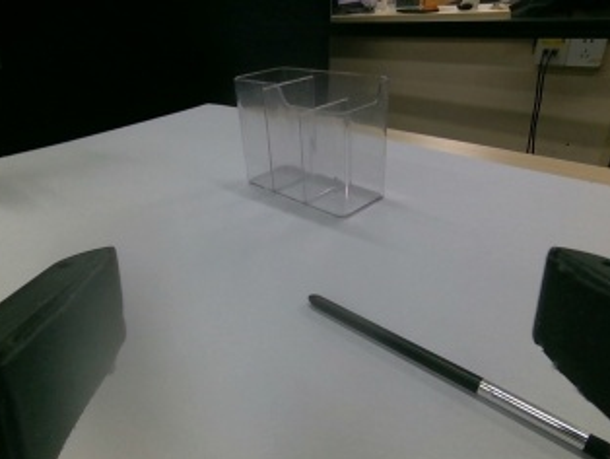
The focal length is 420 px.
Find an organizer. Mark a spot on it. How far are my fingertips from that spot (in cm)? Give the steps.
Where the fingertips would meet: at (322, 257), depth ≈ 11.2 cm
Organizer: at (311, 111), depth ≈ 31.2 cm
Ahead = object depth − fingertip depth = 31.2 − 11.2 = 20.0 cm
Right of the fingertips ≈ 0.8 cm
Down from the fingertips ≈ -9.6 cm
Total distance = √(ahead² + right² + down²) = √(20.0² + 0.8² + (-9.6)²) = 22.2 cm
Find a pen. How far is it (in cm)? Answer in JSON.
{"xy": [576, 438], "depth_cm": 16.3}
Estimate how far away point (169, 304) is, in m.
0.260
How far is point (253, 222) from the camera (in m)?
0.343
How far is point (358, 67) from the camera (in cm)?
170.5
